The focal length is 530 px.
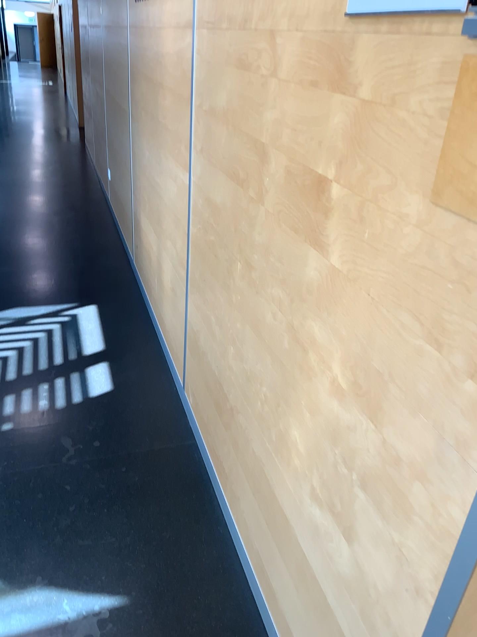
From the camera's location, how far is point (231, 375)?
1.71 metres

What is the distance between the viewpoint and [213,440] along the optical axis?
197cm

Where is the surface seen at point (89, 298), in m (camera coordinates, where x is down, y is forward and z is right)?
(-0.08, 3.39, -0.94)

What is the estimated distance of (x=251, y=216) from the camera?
1.42 metres

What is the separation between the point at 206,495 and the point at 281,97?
1.44m

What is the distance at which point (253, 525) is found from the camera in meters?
1.60

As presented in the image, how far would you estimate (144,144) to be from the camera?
10.0 feet

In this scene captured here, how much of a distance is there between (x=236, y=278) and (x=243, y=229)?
166 millimetres

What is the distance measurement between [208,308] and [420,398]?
121 centimetres

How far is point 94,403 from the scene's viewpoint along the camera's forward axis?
8.05 feet

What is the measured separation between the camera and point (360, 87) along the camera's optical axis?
2.86 ft

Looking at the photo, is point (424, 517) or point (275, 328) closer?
point (424, 517)

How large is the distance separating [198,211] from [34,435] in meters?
1.16

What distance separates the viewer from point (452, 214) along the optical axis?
69 cm

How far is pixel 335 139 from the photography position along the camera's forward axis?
96 cm

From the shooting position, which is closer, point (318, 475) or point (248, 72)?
point (318, 475)

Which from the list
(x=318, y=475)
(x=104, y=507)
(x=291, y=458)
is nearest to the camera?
(x=318, y=475)

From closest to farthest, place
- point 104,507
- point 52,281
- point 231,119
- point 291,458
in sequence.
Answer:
point 291,458 → point 231,119 → point 104,507 → point 52,281

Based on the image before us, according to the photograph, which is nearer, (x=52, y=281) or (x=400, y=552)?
(x=400, y=552)

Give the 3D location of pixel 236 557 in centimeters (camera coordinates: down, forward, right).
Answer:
(81, 177, -1)

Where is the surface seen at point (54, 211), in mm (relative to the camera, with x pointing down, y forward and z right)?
(-899, 4789, -1646)

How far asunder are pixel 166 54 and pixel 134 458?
168 cm

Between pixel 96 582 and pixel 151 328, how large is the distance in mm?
1630
